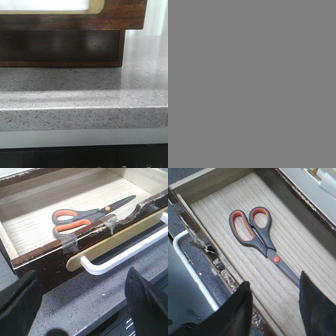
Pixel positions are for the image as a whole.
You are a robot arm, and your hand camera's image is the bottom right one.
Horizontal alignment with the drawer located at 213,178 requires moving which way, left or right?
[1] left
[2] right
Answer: [1] left
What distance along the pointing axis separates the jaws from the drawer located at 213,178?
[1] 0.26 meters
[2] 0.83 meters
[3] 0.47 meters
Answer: [1] 0.26 meters
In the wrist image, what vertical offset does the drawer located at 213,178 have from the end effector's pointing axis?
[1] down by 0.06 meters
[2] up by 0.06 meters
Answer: [2] up by 0.06 meters
